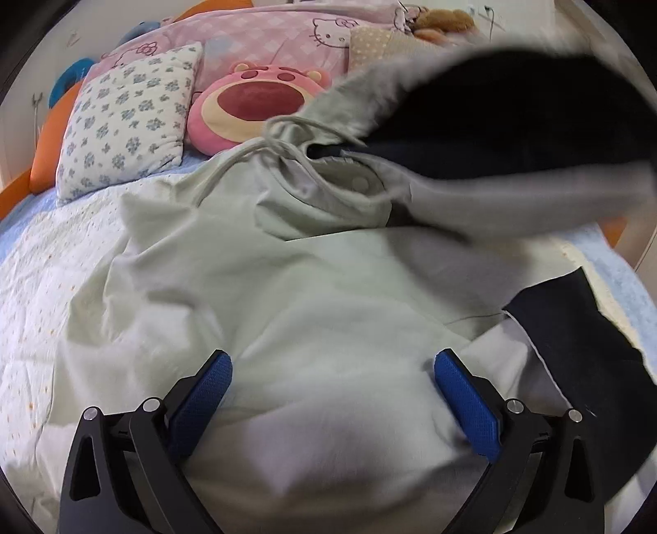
Depth estimate for the spot at pixel (x=210, y=123), please. Answer in a sentence. Answer: It's about 38.8 centimetres away.
Depth of the spot at pixel (x=474, y=383) from the viewer? Tell me briefly. Answer: About 7.7 centimetres.
Of the spot at pixel (x=153, y=454) and the spot at pixel (x=263, y=112), is the latter farther from the camera? (yes/no) Answer: Yes
The spot at pixel (x=238, y=143) — depth? Answer in a sentence. Answer: It's roughly 40.7 centimetres from the lens.
How much is the distance from the spot at pixel (x=210, y=123) to the spot at pixel (x=263, y=112)? Answer in a sentence. Answer: I get 11.2 centimetres.
Looking at this photo, what's the depth of the spot at pixel (x=163, y=154)? Tell me briefly. Answer: Around 39.6 centimetres.
How far away from the viewer does the spot at pixel (x=123, y=185) sit? Tell me briefly. Answer: Close to 33.8 centimetres.
How far is the spot at pixel (x=474, y=383) away from the spot at pixel (x=163, y=154)? Answer in a sentence. Answer: I'd say 60.3 centimetres.
